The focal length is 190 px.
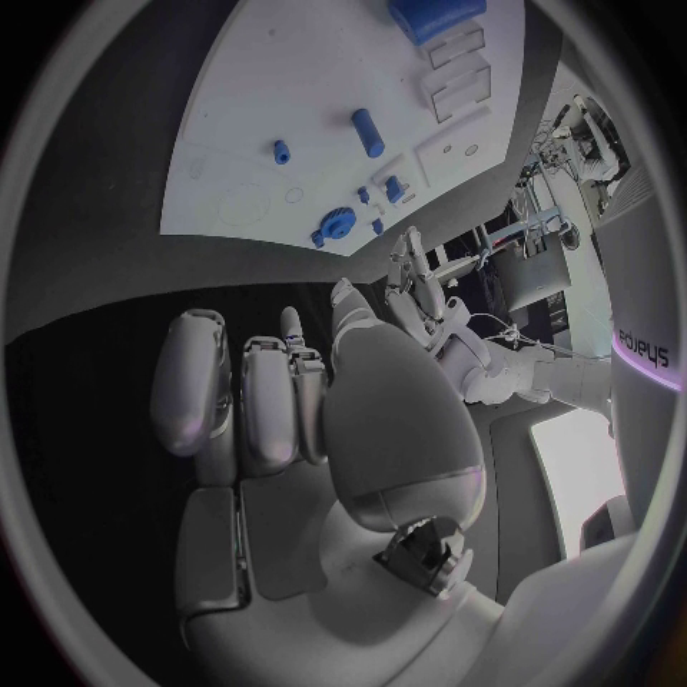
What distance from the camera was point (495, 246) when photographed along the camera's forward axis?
1152mm

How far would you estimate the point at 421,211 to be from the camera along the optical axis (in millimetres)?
359

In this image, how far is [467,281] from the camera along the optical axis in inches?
90.29

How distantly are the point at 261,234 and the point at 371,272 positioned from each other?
0.50m

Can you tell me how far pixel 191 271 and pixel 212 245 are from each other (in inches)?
2.38

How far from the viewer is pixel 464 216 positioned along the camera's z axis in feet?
1.47

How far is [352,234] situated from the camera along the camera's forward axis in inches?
14.19

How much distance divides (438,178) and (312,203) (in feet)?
0.69

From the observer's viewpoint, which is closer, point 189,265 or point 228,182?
point 228,182

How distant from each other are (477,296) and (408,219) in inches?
99.74

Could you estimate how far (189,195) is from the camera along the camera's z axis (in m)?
0.13

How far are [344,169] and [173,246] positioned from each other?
225mm

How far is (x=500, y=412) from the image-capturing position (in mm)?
1809

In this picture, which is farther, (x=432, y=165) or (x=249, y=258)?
(x=249, y=258)

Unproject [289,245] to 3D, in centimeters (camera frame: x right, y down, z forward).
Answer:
(-8.5, -13.6, 31.4)

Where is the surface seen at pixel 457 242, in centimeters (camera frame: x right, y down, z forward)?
(150.4, -102.1, 204.9)

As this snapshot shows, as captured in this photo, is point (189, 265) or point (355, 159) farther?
point (189, 265)

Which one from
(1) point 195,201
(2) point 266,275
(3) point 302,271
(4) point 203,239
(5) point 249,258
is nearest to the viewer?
(1) point 195,201

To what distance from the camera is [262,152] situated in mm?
124

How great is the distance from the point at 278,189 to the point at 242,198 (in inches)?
1.62

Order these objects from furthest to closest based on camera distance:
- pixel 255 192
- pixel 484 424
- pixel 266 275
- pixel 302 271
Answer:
pixel 484 424, pixel 302 271, pixel 266 275, pixel 255 192

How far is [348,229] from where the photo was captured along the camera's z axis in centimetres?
29.7

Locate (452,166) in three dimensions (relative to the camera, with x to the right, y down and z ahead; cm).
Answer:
(17.9, -22.1, 22.2)
